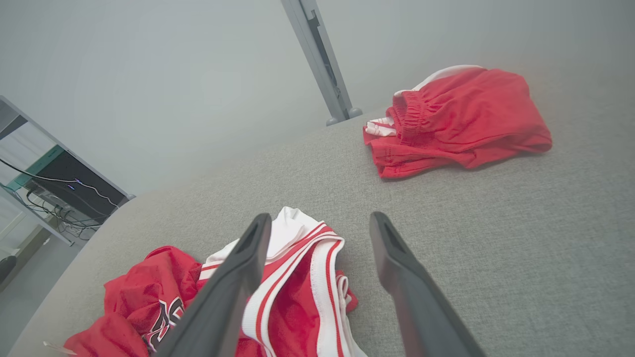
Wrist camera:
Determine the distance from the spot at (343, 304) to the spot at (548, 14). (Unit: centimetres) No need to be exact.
76 cm

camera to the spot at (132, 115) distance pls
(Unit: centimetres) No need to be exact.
78 cm

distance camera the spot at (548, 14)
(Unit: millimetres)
521 mm

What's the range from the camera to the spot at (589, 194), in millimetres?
182 mm

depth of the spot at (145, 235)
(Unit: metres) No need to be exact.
0.43 m

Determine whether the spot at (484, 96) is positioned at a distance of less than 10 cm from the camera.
no

